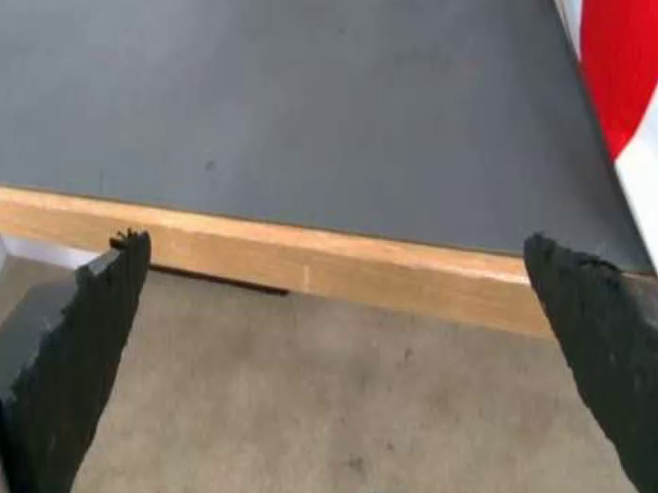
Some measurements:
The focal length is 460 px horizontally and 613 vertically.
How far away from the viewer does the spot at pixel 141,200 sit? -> around 24.2 cm
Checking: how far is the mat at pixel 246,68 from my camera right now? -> around 32.0 cm
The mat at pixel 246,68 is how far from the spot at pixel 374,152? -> around 12.3 cm
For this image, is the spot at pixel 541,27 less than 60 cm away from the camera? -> yep
